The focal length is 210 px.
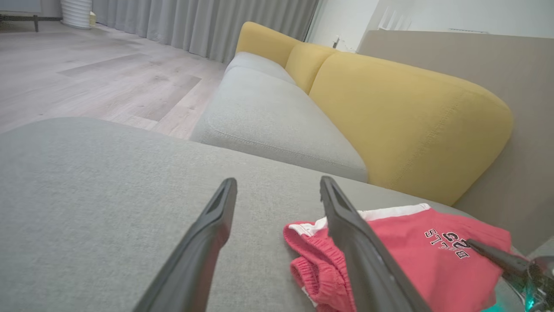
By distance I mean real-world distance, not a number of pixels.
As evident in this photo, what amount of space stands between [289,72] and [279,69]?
31.3 centimetres

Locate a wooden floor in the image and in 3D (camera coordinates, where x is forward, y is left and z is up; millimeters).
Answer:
(87, 73), at (1363, 1274, 615)

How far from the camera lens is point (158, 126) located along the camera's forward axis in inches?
44.15

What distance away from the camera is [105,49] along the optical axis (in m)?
1.924

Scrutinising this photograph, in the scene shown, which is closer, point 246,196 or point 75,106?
point 246,196

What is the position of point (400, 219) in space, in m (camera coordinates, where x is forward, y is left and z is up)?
(0.338, -0.200, -0.087)

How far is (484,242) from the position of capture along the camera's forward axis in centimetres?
28.9

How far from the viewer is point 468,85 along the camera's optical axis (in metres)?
0.567

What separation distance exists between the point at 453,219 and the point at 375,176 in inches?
15.36

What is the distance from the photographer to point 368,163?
0.769 metres

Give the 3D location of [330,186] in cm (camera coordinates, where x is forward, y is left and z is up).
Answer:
(9.6, -2.4, -1.0)

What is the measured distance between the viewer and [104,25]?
9.496 feet

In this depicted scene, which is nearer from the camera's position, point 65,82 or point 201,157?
point 201,157

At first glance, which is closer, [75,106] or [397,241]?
[397,241]

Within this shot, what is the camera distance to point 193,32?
3.107 meters

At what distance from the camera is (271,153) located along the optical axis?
58.6 cm

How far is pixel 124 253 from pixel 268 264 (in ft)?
0.440

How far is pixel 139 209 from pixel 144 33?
3877mm
